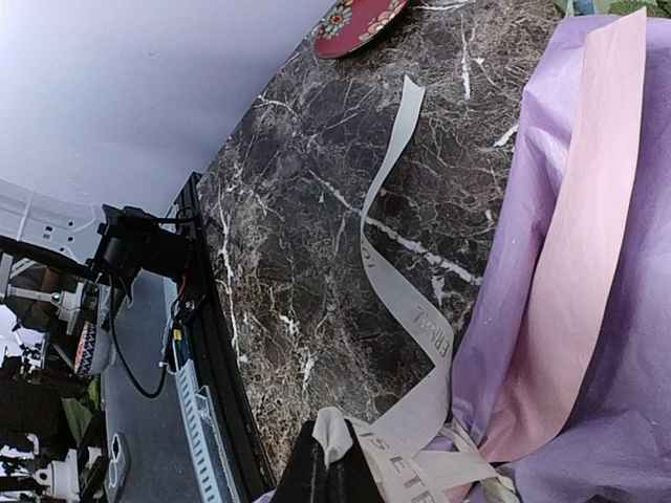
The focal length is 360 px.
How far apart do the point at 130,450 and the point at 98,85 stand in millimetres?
611

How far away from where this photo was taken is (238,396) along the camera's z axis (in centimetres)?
32.4

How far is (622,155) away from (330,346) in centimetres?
22.6

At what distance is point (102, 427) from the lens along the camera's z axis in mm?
626

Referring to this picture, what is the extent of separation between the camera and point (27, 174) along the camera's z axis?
497 millimetres

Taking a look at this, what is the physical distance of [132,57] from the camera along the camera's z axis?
0.459m

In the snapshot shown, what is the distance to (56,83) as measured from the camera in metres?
0.427

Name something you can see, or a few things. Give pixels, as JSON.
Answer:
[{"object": "lilac paper", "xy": [619, 262]}]

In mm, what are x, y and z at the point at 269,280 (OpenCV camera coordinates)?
(-55, 27, 348)

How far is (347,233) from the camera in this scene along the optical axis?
29.2 centimetres

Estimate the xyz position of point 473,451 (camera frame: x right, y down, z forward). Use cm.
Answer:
(6.5, 8.8, 13.3)

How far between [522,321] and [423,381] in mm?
83

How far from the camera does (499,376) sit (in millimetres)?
135

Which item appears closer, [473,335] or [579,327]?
[579,327]

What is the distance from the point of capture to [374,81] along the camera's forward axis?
0.334 meters

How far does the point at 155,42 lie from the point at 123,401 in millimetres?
627

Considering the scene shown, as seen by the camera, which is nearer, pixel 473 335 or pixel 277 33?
pixel 473 335

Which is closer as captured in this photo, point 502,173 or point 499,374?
point 499,374
